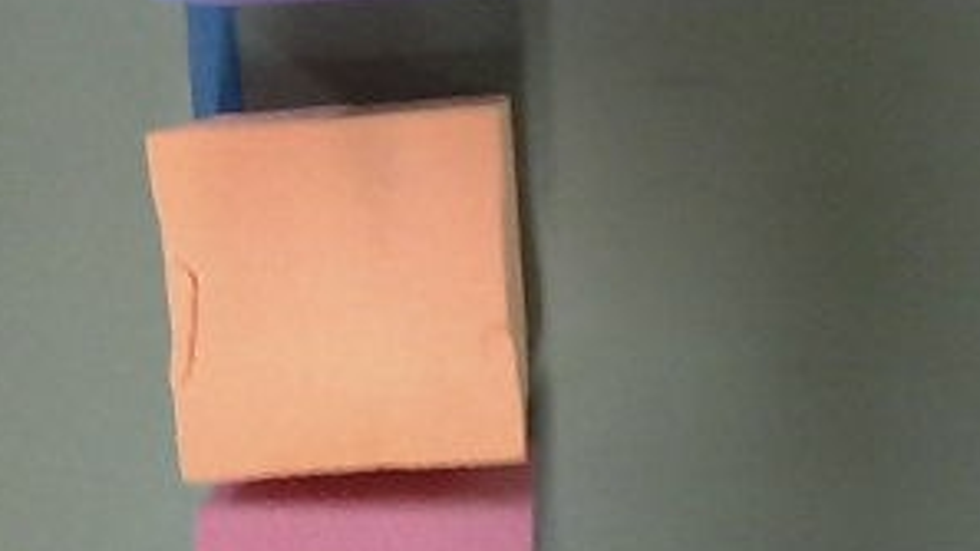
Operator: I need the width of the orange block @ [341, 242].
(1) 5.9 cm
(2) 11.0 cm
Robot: 1
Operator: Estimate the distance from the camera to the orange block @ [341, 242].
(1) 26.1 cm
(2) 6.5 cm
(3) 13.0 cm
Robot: 1
